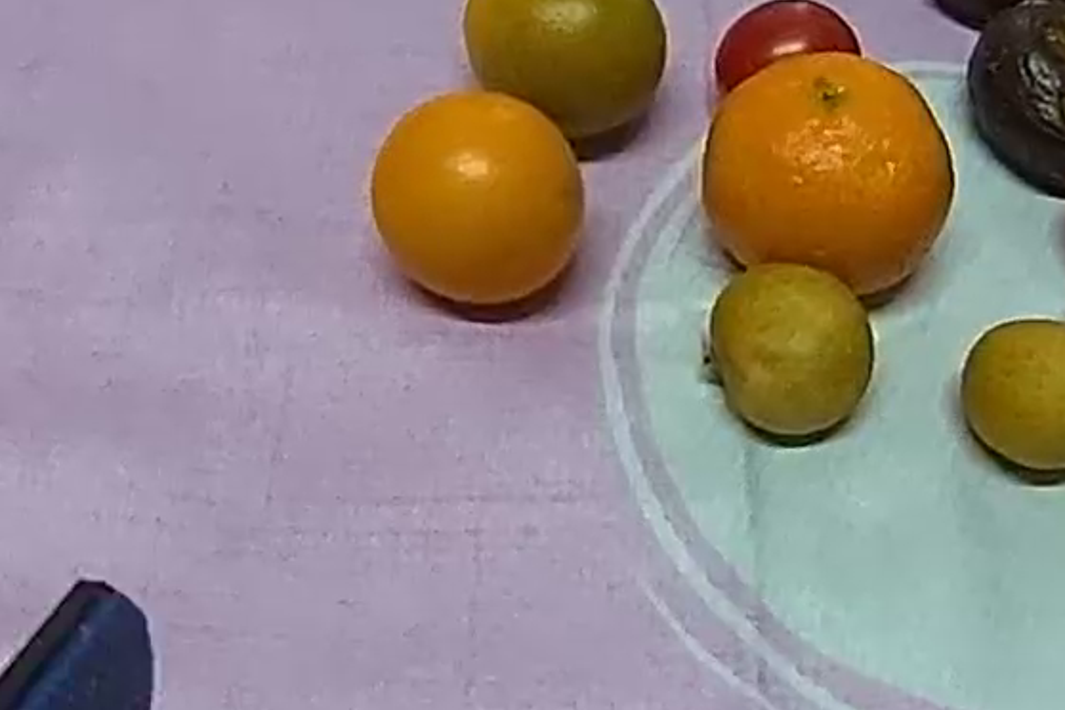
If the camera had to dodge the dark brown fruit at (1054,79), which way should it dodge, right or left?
left
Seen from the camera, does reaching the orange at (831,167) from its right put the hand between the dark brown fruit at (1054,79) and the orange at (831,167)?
yes
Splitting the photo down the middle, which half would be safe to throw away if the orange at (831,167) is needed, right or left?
left
